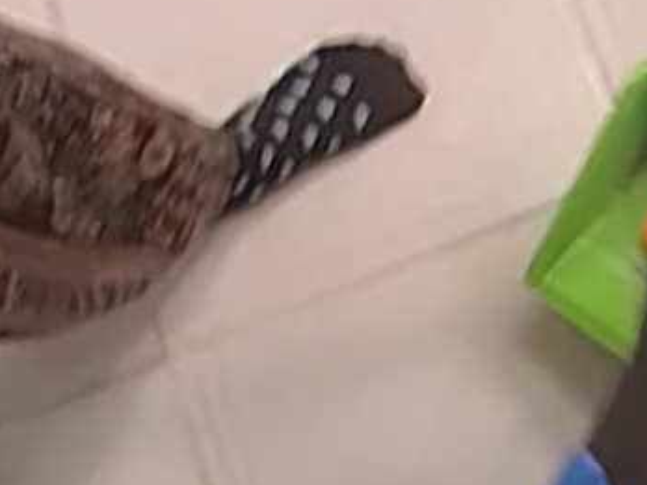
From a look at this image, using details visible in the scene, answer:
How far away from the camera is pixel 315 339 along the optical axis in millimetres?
1089

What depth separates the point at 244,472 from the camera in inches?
42.39

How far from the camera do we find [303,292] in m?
1.10

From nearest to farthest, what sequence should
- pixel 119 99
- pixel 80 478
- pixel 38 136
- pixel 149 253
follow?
pixel 38 136, pixel 119 99, pixel 149 253, pixel 80 478

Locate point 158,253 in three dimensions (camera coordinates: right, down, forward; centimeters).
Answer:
(-11.6, 0.8, 99.8)

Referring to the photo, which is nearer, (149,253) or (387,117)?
(149,253)

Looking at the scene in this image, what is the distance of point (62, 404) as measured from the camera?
3.634 ft

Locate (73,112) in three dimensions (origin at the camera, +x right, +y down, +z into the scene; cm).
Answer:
(-14.3, -7.5, 81.2)

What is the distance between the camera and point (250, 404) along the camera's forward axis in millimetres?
1087

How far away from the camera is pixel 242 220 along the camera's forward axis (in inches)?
43.83

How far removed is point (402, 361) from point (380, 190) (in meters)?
0.14

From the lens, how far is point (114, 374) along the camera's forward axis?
43.53 inches

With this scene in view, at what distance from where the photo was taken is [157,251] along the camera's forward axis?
99.6cm

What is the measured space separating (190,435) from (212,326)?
0.286 ft

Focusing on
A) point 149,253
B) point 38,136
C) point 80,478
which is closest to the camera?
point 38,136

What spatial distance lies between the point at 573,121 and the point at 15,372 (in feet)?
1.58

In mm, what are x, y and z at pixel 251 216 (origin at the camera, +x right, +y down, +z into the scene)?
(-56, -21, 1110)

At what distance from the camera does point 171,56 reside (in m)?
1.15

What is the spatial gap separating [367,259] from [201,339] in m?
0.14

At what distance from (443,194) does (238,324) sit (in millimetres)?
191

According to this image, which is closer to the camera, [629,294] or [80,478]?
[629,294]

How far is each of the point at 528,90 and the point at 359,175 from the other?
0.493 ft

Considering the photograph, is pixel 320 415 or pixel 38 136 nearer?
pixel 38 136
